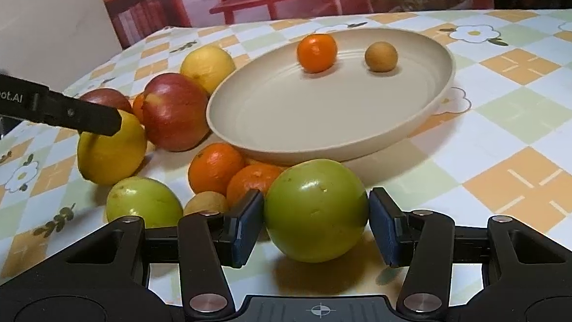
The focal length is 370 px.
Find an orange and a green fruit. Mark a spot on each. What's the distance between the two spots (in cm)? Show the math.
Orange: pixel (212, 169), depth ≈ 20.7 cm
Green fruit: pixel (315, 211), depth ≈ 12.6 cm
Gap in the image plane ≈ 6.1 cm
Depth gap = 20.7 - 12.6 = 8.1 cm
Distance = √(gap in the image plane² + depth gap²) = √(6.1² + 8.1²) = 10.1 cm
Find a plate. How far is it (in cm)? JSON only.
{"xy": [283, 114], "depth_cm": 29.3}
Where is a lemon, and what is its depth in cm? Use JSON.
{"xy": [107, 160], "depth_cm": 24.1}
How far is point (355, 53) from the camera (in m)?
0.351
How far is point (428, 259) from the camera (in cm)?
7.3
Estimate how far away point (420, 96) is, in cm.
26.6
